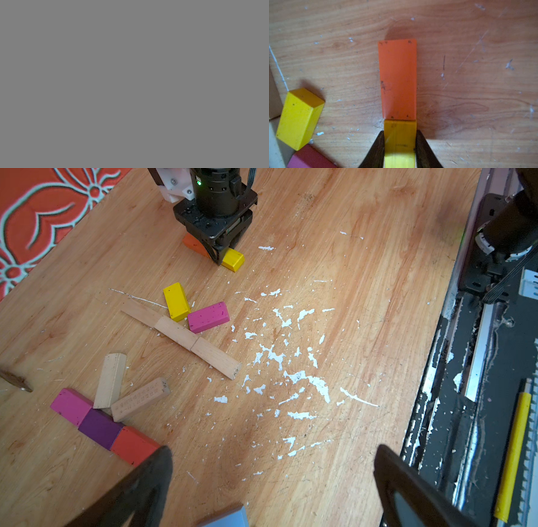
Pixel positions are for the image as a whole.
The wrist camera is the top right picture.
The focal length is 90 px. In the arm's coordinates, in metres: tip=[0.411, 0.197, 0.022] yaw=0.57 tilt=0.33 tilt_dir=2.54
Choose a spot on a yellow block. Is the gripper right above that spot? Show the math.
Yellow block: pixel (400, 145)
Spot straight below the gripper: (401, 135)
Gap right in the image ≈ 0.001 m
Gap up in the image ≈ 0.001 m
Image right, in the arm's axes = (cos(yaw), sin(yaw)) = (cos(0.57), sin(0.57)) = (0.842, 0.540)
Image up, in the arm's axes = (-sin(yaw), cos(yaw)) = (-0.540, 0.842)
Move = gap right × image right + gap up × image up = 0.001 × (0.842, 0.540) + 0.001 × (-0.540, 0.842) = (0.000, 0.001) m
Target = tip + move = (0.411, 0.197) + (0.000, 0.001) = (0.411, 0.198) m
Distance to move = √(0.000² + 0.001²) = 0.001 m
Lined up (within 0.02 m)? 0.001 < 0.02, so yes
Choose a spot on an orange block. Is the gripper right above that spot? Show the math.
Orange block: pixel (397, 78)
Spot straight below the gripper: (401, 135)
Gap right in the image ≈ -0.001 m
Gap up in the image ≈ 0.055 m
Image right, in the arm's axes = (cos(yaw), sin(yaw)) = (cos(0.57), sin(0.57)) = (0.842, 0.540)
Image up, in the arm's axes = (-sin(yaw), cos(yaw)) = (-0.540, 0.842)
Move = gap right × image right + gap up × image up = -0.001 × (0.842, 0.540) + 0.055 × (-0.540, 0.842) = (-0.031, 0.046) m
Target = tip + move = (0.411, 0.197) + (-0.031, 0.046) = (0.380, 0.243) m
Distance to move = √((-0.031)² + 0.046²) = 0.055 m
Lined up (within 0.02 m)? 0.055 ≥ 0.02, so no
